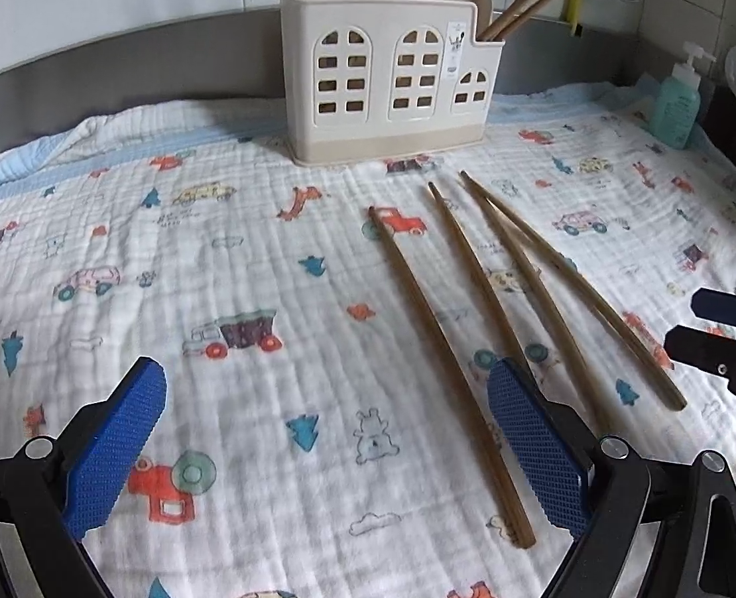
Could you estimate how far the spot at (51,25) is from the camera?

Maybe 9.8in.

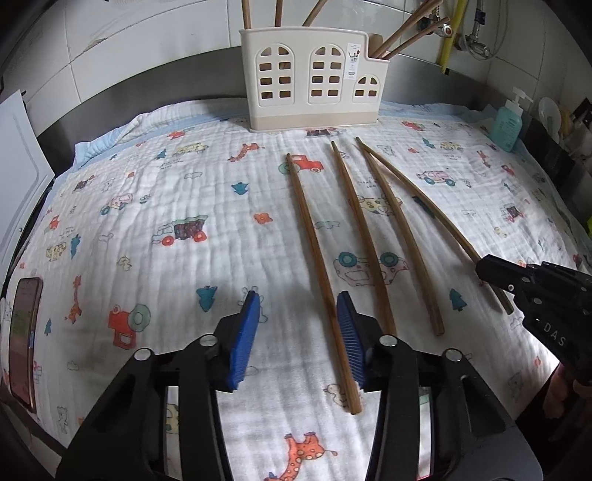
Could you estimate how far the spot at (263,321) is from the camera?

Maybe 5.3in.

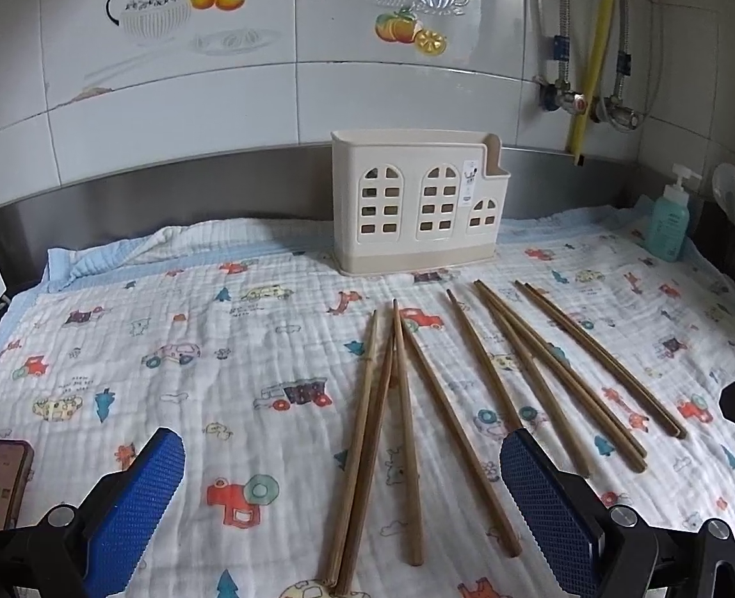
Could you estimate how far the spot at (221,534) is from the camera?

Maybe 7.0in.

